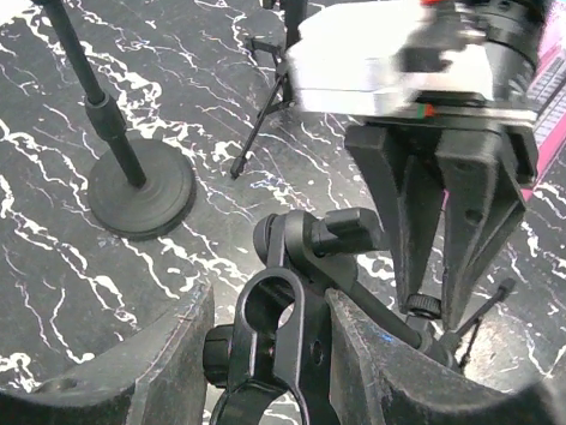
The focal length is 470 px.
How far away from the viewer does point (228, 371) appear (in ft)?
0.403

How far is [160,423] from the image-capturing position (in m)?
0.077

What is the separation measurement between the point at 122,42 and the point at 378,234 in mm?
526

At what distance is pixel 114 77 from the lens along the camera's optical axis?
54.2cm

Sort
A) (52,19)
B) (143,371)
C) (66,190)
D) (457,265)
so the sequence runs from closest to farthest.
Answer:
(143,371) < (457,265) < (52,19) < (66,190)

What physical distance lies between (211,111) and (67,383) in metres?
0.481

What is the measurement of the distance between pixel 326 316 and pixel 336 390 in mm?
20

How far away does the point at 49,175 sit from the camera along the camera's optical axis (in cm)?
48.8

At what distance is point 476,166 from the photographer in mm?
191

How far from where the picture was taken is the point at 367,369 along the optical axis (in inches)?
3.24

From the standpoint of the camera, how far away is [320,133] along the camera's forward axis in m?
0.521

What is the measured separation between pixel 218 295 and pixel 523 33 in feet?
1.068

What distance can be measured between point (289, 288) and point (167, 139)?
1.364 ft

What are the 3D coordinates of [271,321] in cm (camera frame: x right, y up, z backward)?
(-0.3, -3.1, -13.2)

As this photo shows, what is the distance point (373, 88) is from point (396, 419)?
0.120 meters

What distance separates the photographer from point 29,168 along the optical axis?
1.609 ft

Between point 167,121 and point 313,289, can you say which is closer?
point 313,289

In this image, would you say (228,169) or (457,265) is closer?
(457,265)

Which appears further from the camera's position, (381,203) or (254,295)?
(381,203)

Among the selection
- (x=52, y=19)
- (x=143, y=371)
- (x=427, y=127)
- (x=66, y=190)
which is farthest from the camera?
(x=66, y=190)

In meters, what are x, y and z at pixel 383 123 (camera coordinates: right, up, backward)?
(0.044, 0.039, -0.212)

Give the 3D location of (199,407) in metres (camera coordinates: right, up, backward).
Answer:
(-0.021, -0.050, -0.117)

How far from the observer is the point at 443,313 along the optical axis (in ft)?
0.839
